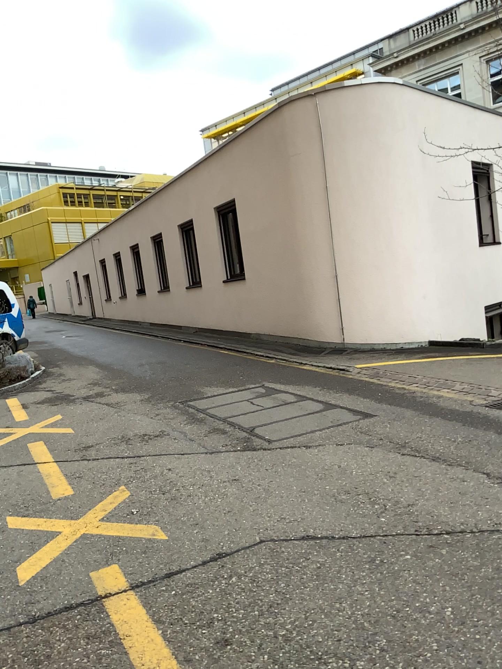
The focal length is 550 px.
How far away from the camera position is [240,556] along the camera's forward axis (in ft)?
9.35

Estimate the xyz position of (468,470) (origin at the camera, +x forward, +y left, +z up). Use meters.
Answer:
(3.69, -1.45, -0.95)

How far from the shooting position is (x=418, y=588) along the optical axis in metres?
2.45

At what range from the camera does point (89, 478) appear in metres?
4.18

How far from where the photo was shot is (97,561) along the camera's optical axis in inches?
116

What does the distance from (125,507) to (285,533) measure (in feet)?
3.63

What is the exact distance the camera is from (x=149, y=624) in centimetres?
235

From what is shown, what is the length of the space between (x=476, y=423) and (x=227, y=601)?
2.96m

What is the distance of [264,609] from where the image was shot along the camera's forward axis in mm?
2402

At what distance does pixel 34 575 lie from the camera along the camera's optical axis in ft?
9.29

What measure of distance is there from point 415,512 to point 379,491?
0.36m

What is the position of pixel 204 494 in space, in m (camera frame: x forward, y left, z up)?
(3.72, 0.31, -1.12)

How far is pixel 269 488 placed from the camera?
12.2 ft

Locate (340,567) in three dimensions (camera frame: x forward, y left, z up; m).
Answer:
(2.67, -0.43, -1.16)

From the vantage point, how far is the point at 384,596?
2.42 metres
